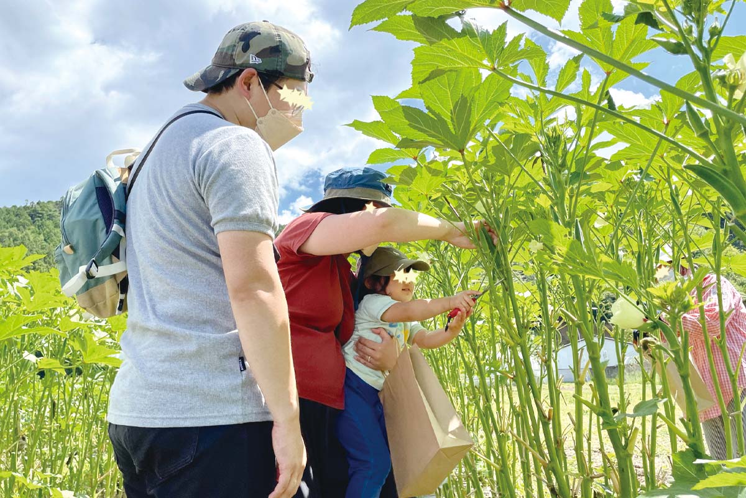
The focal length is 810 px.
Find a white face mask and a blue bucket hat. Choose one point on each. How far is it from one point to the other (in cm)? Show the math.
White face mask: pixel (276, 124), depth ~ 168.9 cm
Blue bucket hat: pixel (355, 186), depth ~ 210.3 cm
Gap in the image plane ~ 18.4 cm
Depth gap = 210.3 - 168.9 = 41.4 cm
Straight-line distance = sqrt(gap in the image plane**2 + depth gap**2) = sqrt(18.4**2 + 41.4**2) = 45.3 cm
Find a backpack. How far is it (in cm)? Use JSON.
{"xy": [101, 233], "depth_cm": 160.4}
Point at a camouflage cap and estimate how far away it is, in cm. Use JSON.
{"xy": [256, 55], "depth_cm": 163.7}
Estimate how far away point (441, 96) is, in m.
1.456
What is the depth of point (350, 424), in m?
2.031
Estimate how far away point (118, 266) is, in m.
1.594
